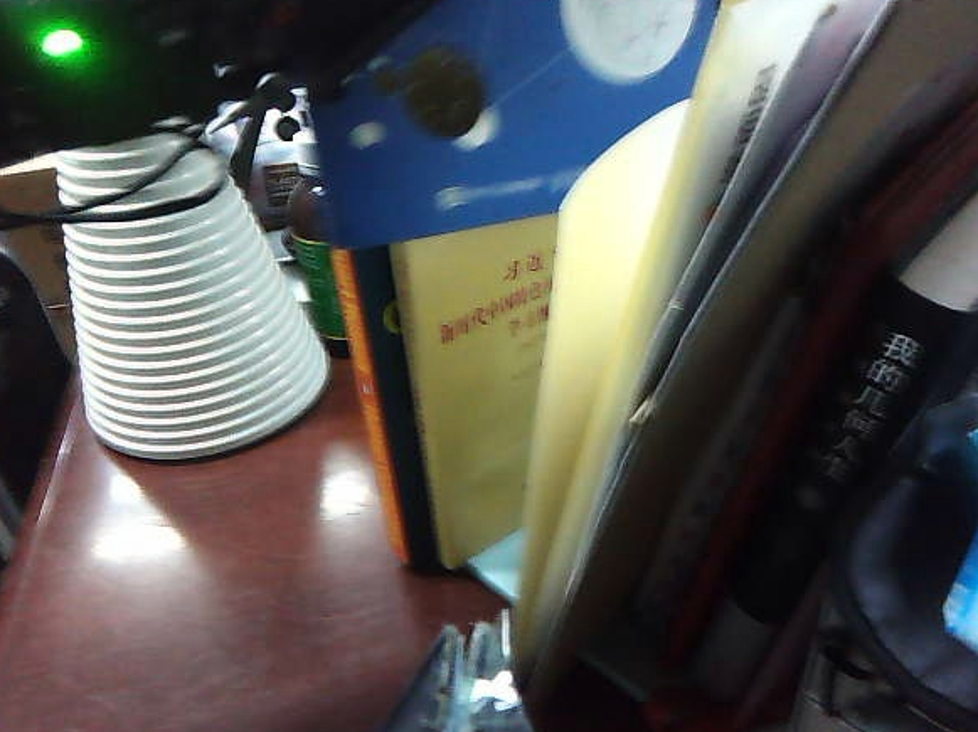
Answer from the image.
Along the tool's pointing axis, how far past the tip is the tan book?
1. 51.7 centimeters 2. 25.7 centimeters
2
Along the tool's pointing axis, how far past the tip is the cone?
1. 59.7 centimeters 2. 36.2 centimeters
2
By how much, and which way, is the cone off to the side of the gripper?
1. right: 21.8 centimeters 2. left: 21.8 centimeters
2
